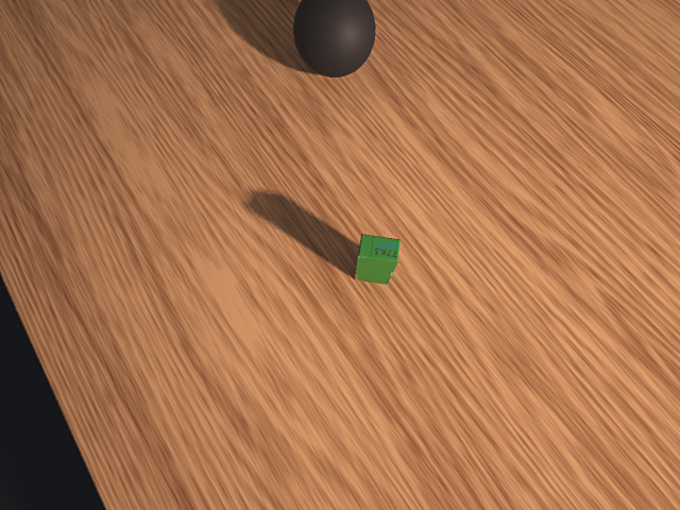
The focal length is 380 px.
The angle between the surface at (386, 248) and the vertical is 90 deg.
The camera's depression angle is 72 deg.
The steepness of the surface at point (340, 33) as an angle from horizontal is 50 deg.
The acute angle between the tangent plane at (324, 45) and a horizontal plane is 64 deg.
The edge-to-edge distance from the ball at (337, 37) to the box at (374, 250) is 0.15 meters.
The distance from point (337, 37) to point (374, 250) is 0.17 meters.
